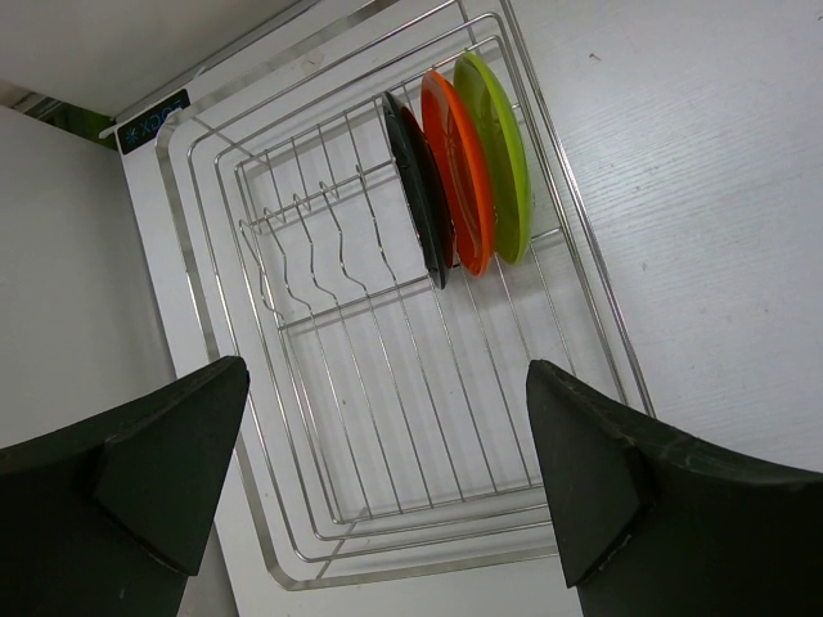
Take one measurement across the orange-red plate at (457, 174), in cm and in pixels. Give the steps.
Actual span ~ 13.2 cm
Edge pixels: (433, 69), (488, 265)
Span in pixels = sqrt((488 - 433)**2 + (265 - 69)**2) = 204 px
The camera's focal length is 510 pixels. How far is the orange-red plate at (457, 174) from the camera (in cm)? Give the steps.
Distance from the camera = focal length * actual span / span in pixels = 510 * 13.2 / 204 = 33.0 cm
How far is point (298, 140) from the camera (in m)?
0.503
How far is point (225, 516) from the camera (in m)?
0.543
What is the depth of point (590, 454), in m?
0.097
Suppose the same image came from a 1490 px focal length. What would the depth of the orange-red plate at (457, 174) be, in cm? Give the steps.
Distance from the camera = focal length * actual span / span in pixels = 1490 * 13.2 / 204 = 96.4 cm
